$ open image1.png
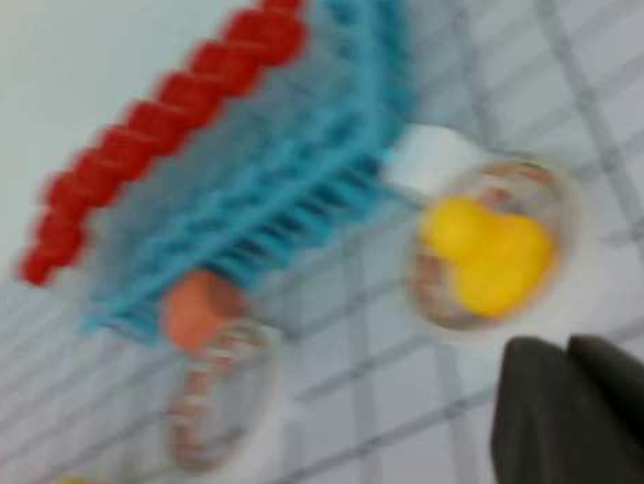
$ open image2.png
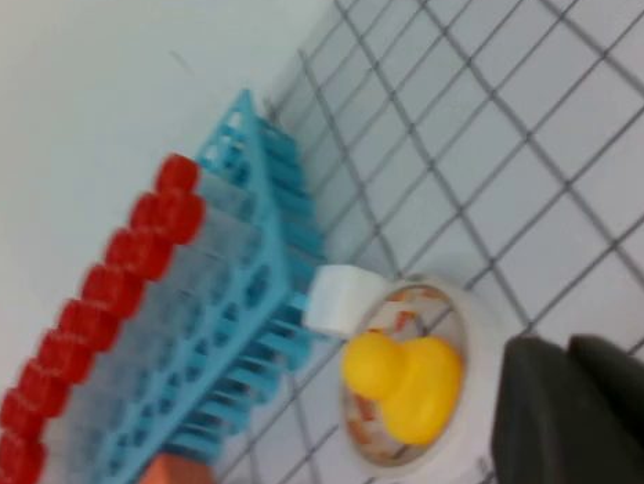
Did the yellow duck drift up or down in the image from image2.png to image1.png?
up
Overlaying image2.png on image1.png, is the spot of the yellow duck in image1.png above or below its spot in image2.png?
above
